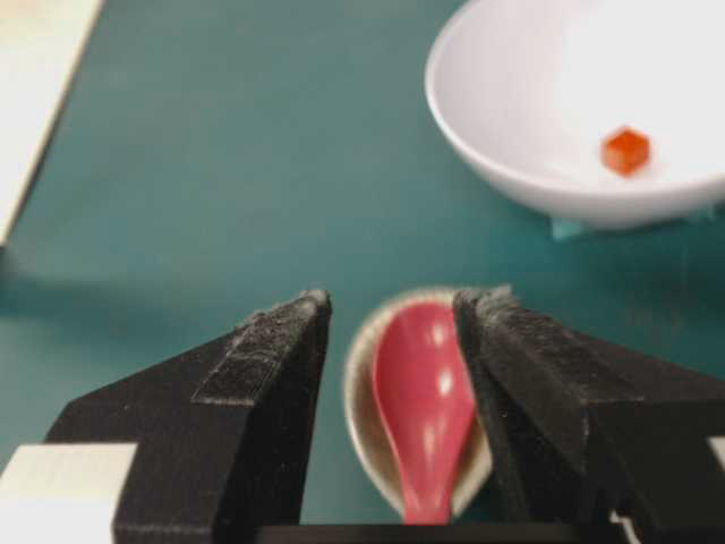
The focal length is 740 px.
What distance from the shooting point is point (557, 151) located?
1.098ft

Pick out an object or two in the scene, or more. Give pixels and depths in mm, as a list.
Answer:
- spoon (424, 396): 257 mm
- red block (625, 150): 309 mm
- bowl (500, 101): 334 mm

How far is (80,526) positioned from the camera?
7.3 cm

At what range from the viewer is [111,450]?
0.083 m

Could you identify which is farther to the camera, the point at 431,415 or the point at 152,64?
the point at 152,64

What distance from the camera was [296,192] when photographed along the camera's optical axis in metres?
0.381

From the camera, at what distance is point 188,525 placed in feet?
0.236

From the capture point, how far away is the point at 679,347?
0.901 feet

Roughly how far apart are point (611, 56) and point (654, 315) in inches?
5.40

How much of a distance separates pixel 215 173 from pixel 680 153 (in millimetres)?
235

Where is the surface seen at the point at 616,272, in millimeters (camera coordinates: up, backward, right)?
(4, -302, 106)

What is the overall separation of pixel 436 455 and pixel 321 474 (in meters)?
0.055

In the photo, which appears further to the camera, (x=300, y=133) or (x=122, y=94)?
(x=122, y=94)

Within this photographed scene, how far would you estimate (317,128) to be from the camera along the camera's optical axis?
1.343 feet

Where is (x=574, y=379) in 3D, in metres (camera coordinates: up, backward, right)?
(-0.013, -0.100, 0.029)

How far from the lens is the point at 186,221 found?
0.387 meters

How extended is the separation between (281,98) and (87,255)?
14.4 cm
